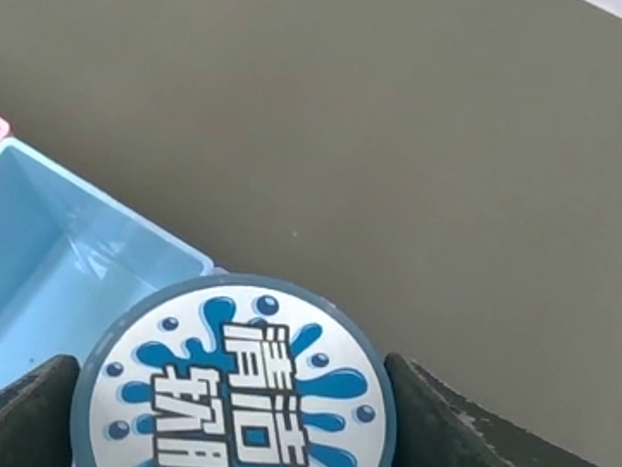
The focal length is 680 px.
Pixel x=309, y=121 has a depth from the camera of 28.7 cm.
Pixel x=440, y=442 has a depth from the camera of 11.0 cm.
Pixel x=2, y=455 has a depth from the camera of 9.6 cm.
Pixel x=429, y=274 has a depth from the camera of 26.6 cm.
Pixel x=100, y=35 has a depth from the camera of 29.4 cm.
